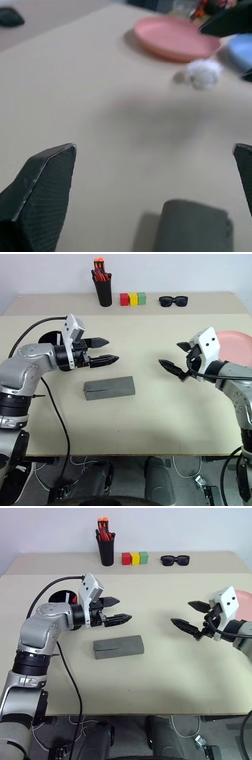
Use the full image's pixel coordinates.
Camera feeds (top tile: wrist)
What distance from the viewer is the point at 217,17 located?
0.233 meters

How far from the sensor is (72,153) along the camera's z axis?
10.1 centimetres

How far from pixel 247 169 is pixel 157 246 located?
4.35 inches

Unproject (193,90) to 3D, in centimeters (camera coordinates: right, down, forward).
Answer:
(11.2, -5.9, 38.4)

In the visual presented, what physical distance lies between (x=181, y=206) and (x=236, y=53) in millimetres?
380

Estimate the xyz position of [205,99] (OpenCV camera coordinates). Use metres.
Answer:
(0.128, -0.043, 0.369)

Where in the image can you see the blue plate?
[243,49]

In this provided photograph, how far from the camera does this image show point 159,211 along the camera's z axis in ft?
0.715

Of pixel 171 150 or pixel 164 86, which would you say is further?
pixel 164 86

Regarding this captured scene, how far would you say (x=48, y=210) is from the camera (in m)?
0.072

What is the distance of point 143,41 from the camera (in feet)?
1.551

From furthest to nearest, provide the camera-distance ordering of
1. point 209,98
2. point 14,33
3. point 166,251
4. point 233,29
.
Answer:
point 14,33
point 209,98
point 233,29
point 166,251

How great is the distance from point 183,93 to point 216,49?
0.167 metres

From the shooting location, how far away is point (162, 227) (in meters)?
0.180

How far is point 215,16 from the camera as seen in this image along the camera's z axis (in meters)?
0.235

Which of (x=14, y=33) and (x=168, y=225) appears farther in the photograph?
(x=14, y=33)

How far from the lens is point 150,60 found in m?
0.451

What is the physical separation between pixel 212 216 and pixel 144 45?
1.253ft
